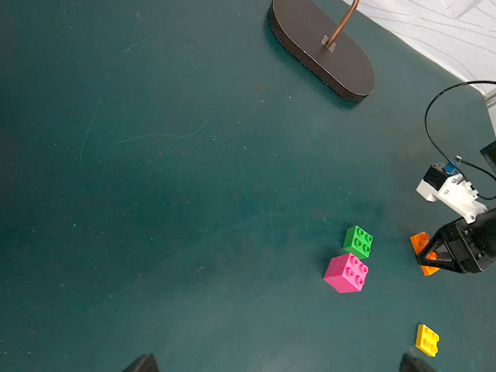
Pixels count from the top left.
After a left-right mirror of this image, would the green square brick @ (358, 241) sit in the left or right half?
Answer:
Left.
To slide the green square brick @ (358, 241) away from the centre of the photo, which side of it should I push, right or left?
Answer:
Left.
